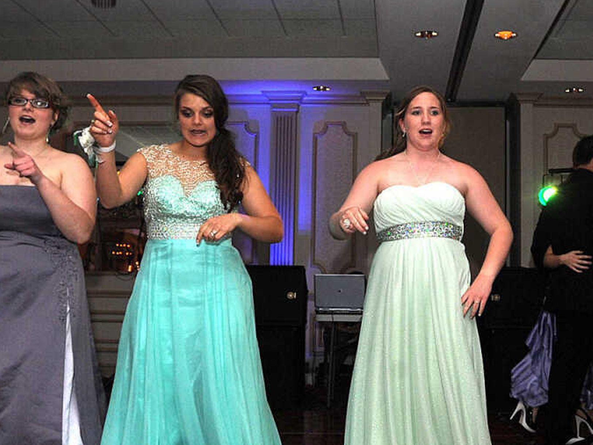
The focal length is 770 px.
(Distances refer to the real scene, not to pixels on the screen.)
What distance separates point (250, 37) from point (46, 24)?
6.31 feet

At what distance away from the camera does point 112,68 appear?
26.5 ft

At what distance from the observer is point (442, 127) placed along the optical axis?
2.93m

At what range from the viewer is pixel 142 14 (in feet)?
23.7

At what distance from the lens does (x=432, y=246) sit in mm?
2807

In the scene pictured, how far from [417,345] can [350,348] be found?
15.3 ft

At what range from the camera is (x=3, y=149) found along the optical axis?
9.43 ft

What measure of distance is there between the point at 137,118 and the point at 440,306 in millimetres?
6539

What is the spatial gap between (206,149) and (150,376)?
852mm

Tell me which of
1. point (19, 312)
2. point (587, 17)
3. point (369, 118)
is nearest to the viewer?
point (19, 312)

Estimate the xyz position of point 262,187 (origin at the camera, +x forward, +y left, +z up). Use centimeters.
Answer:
(296, 12, 13)

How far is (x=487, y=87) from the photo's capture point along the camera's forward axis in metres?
8.00

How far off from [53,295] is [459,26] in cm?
458

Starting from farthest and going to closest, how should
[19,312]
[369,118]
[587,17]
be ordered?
1. [369,118]
2. [587,17]
3. [19,312]

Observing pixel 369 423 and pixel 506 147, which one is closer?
pixel 369 423

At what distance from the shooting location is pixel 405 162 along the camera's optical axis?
2.96 meters

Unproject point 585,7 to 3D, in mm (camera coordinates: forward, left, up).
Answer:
(6550, -2534, 1877)

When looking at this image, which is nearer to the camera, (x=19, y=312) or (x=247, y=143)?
(x=19, y=312)

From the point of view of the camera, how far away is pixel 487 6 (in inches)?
226

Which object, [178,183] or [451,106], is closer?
[178,183]

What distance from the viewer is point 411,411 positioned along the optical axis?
106 inches

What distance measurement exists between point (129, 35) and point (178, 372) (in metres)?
5.84

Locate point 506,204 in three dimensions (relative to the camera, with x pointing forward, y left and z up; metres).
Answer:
(8.84, -2.49, 0.21)
